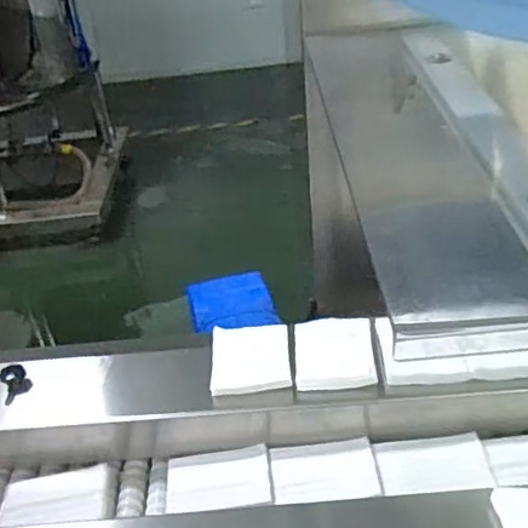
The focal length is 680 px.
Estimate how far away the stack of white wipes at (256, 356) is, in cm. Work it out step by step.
Opposite edges: (211, 360), (290, 360)
Actual span ~ 7.3 cm
Span in pixels = 290 - 211 = 79 px
Distance from the camera = focal length * actual span / span in pixels = 680 * 7.3 / 79 = 62.8 cm
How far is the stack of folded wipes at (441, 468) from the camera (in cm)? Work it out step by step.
Opposite edges: (378, 472), (487, 459)
Actual span ~ 9.3 cm
Span in pixels = sqrt((487 - 378)**2 + (472 - 459)**2) = 110 px
Distance from the camera = focal length * actual span / span in pixels = 680 * 9.3 / 110 = 57.5 cm
